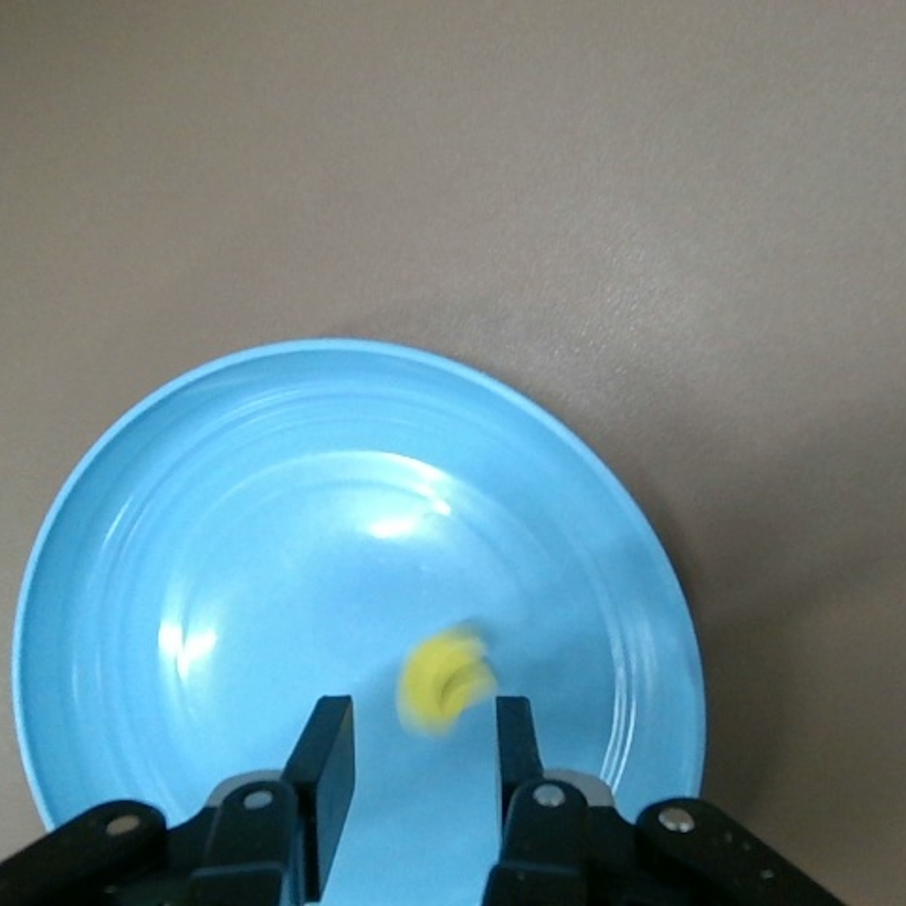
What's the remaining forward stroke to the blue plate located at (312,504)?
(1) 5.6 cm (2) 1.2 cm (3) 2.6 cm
1
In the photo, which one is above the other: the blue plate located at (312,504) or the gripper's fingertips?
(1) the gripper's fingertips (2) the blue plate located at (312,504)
2
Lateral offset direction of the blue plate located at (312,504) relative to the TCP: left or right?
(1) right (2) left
2
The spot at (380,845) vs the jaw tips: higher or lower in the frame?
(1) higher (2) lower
2
